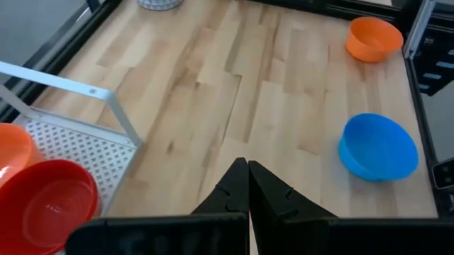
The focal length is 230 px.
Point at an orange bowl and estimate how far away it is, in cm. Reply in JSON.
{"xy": [374, 38], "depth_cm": 56.1}
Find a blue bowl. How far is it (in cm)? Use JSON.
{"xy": [377, 147], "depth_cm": 41.0}
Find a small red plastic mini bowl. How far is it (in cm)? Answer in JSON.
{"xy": [50, 200], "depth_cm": 32.4}
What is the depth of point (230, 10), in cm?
59.8
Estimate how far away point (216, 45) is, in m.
0.529
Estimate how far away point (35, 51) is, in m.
1.648
